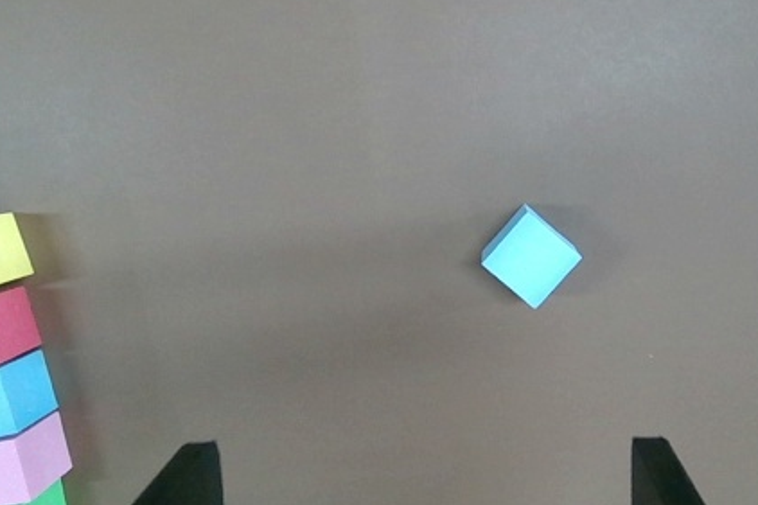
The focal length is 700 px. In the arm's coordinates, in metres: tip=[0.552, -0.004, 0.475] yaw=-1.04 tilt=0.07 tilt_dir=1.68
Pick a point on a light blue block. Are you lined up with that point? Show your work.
Light blue block: at (530, 257)
Where the gripper would land: (488, 217)
Error right in the image ≈ 0.037 m
Error up in the image ≈ -0.028 m
Image right, in the arm's axes = (cos(yaw), sin(yaw)) = (cos(-1.04), sin(-1.04)) = (0.506, -0.862)
Image up, in the arm's axes = (-sin(yaw), cos(yaw)) = (0.862, 0.506)
Move = error right × image right + error up × image up = 0.037 × (0.506, -0.862) + (-0.028) × (0.862, 0.506) = (-0.005, -0.046) m
Target = tip + move = (0.552, -0.004) + (-0.005, -0.046) = (0.547, -0.050) m
Distance to move = √((-0.005)² + (-0.046)²) = 0.046 m
Lined up (within 0.02 m)? 0.046 ≥ 0.02, so no
